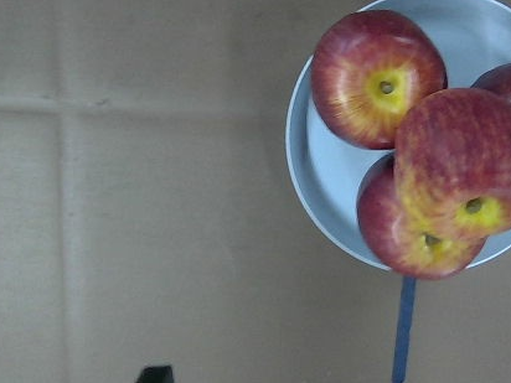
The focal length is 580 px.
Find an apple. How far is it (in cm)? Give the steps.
Position in the image: (377, 63)
Opposite edges: (328, 126), (415, 23)
Size in the image = √((415 - 328)² + (126 - 23)²) = 135 px
True size ≈ 7.2 cm
Depth = focal length × true size / size in the image = 580 × 7.2 / 135 = 30.9 cm
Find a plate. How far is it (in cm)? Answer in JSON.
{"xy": [479, 35], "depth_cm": 36.3}
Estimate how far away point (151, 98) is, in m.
0.371
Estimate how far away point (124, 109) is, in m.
0.372
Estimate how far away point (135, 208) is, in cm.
38.7
